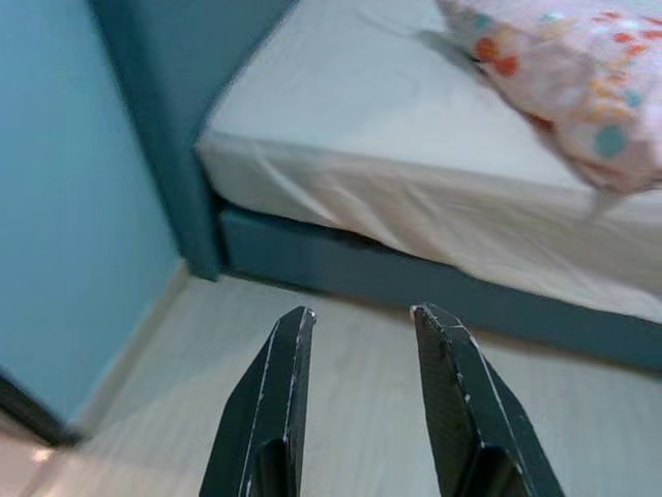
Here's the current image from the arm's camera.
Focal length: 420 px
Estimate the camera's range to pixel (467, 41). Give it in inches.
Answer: 35 in.
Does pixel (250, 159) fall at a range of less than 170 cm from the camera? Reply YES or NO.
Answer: YES.
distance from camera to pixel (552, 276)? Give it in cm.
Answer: 70 cm.
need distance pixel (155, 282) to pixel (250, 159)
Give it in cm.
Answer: 36 cm.
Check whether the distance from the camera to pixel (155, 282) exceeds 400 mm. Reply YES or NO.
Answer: YES.
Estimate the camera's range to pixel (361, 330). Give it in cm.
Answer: 92 cm.
